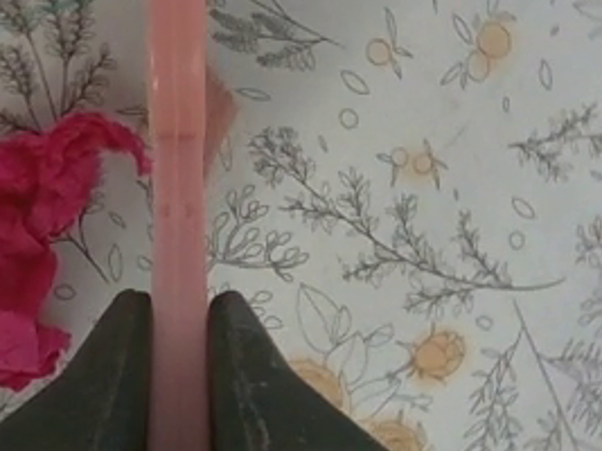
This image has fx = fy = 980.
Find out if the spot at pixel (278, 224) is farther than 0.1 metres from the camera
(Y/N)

Y.

